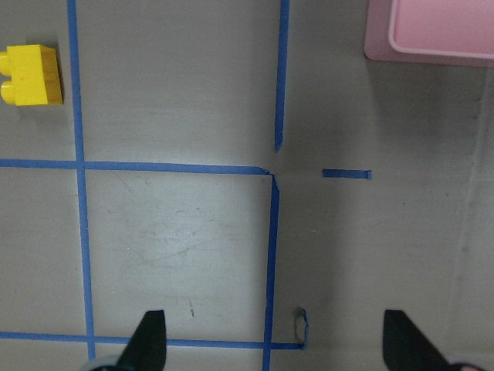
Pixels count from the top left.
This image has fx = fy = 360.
Input: Measure the gap from the fingertips to the yellow block located at (32, 66).
Options: 8.3 cm | 17.8 cm | 83.3 cm | 38.5 cm
Output: 38.5 cm
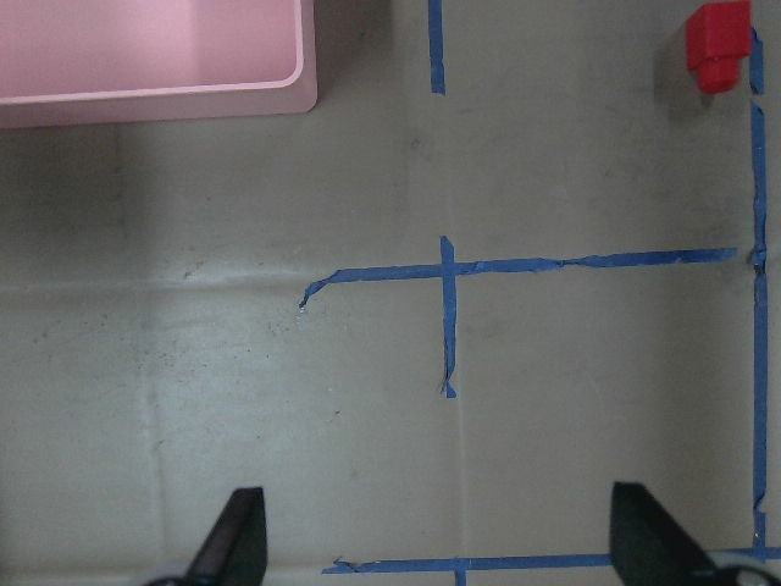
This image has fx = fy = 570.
Input: Measure the gap from the fingertips to the red block located at (720, 27).
Options: 19.0 cm | 39.9 cm
Output: 39.9 cm
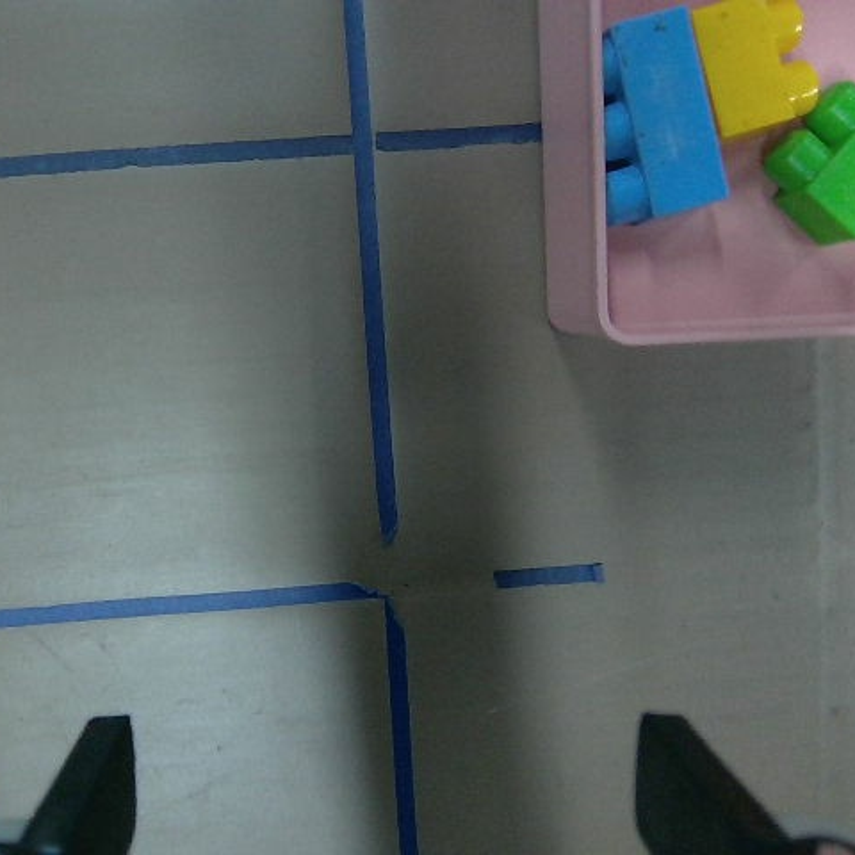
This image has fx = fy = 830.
Input: Measure the gap from the fingertips to the yellow block located at (743, 36).
Options: 39.7 cm | 332.3 cm | 163.6 cm | 80.6 cm
Output: 39.7 cm
